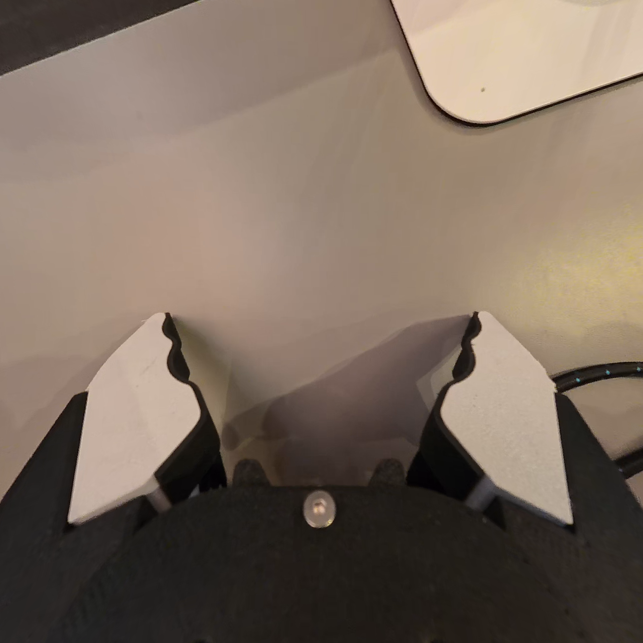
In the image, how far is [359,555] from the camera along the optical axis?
4.3 cm

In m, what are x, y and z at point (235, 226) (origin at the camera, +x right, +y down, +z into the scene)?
(-0.043, -0.048, 0.136)

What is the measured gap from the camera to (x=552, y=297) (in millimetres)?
133

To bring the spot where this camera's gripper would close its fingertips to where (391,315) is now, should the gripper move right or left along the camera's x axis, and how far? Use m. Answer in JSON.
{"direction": "right", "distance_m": 0.034}

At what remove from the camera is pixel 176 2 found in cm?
14.4

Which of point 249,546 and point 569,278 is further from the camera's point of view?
point 569,278

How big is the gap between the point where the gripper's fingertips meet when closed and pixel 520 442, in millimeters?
100

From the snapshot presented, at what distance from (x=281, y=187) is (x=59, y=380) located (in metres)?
0.145

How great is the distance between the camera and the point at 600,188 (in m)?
0.136

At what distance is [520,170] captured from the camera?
0.450ft

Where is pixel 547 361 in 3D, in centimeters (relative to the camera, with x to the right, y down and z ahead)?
(10.9, 1.9, 13.1)

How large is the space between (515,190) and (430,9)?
4.05 inches

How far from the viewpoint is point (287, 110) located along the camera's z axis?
0.140 metres

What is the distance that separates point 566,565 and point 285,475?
0.106 m

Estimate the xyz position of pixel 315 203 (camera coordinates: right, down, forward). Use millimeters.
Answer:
(-3, -60, 137)

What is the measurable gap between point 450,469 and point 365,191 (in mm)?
125

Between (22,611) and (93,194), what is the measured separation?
6.35 inches

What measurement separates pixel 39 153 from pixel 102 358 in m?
0.111

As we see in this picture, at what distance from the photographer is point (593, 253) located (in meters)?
0.134

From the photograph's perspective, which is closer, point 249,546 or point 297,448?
point 249,546

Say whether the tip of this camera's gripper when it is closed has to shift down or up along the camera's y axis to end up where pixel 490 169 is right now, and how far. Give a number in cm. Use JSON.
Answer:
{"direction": "up", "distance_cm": 6.7}

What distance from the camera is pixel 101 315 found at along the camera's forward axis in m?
0.133

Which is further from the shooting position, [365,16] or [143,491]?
[365,16]

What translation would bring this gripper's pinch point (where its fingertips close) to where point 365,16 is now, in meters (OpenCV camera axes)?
(0.023, -0.151, 0.000)

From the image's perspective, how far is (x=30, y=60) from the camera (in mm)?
142
